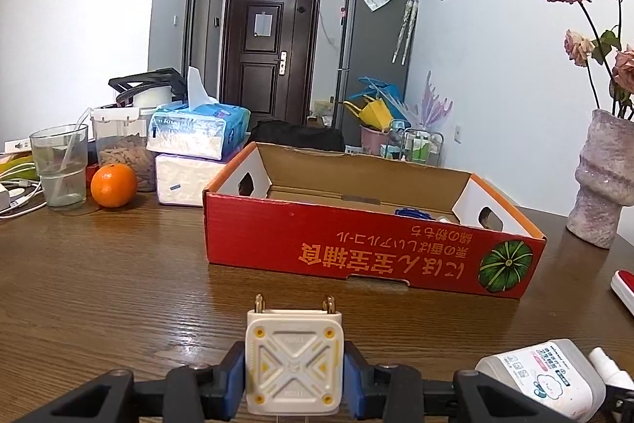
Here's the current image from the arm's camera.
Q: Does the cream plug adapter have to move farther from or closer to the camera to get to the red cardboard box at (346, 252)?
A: Farther
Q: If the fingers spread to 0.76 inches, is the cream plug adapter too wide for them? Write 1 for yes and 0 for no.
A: 1
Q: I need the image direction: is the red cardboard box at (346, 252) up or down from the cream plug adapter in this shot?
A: Up
